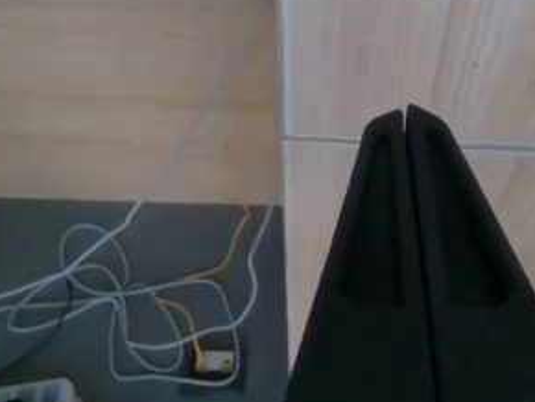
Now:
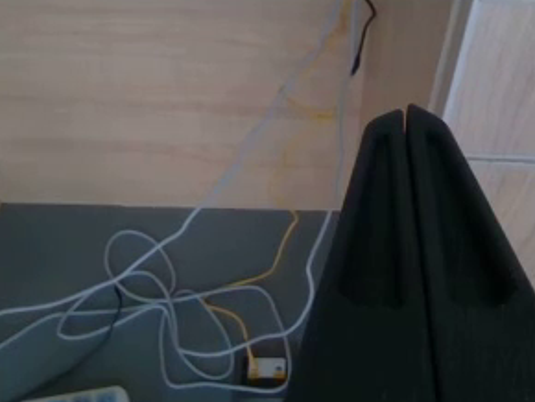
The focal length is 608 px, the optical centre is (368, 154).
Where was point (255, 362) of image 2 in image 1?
[203, 354]
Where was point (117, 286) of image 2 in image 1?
[69, 279]
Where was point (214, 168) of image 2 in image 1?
[167, 162]
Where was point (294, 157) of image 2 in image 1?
[245, 151]
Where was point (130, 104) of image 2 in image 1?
[76, 96]
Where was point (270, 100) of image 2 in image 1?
[216, 93]
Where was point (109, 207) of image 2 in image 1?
[65, 201]
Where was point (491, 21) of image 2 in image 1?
out of view
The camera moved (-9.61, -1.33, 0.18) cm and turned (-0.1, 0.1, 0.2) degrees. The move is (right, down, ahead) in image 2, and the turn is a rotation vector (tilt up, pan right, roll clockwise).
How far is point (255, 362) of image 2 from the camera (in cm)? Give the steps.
In image 1: (203, 354)
Lens distortion: small
With the camera's turn undone = (203, 354) rotated by (0.1, -0.1, -0.2) degrees = (203, 353)
Shift in x = 203 − 255 = -52 px
Pixels from centre = 203 − 368 = -165 px
Depth = (focal length × move right − pixels from centre × move ahead) / shift = (608 × (-9.61) − (-165) × 0.18) / (-52) = (-5842.88 − (-29.7)) / (-52) = -5813.18 / (-52) = 111.8 cm
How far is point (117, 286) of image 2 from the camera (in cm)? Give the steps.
In image 1: (69, 279)
Lens distortion: small
With the camera's turn undone = (69, 279) rotated by (0.1, -0.1, -0.2) degrees = (68, 279)
Shift in x = 68 − 117 = -49 px
Pixels from centre = 68 − 368 = -300 px
Depth = (focal length × move right − pixels from centre × move ahead) / shift = (608 × (-9.61) − (-300) × 0.18) / (-49) = (-5842.88 − (-54)) / (-49) = -5788.88 / (-49) = 118.1 cm
